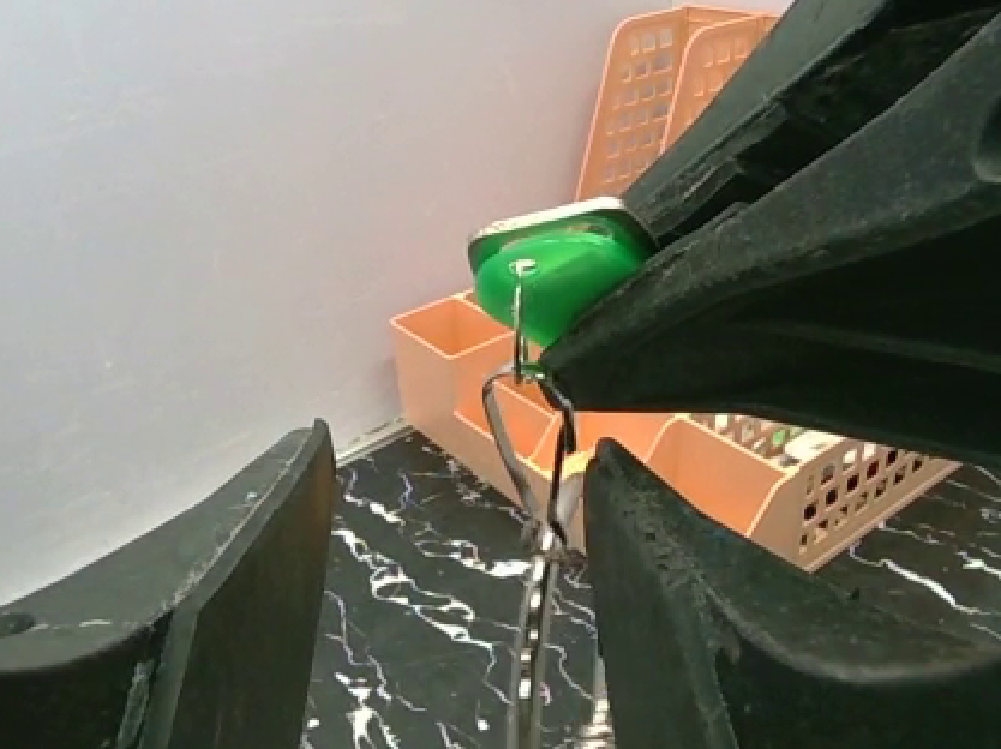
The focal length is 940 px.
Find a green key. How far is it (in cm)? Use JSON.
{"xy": [560, 258], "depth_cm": 11.9}
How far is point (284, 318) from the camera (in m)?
0.688
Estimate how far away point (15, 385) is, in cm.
57.9
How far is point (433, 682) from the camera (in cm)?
51.8
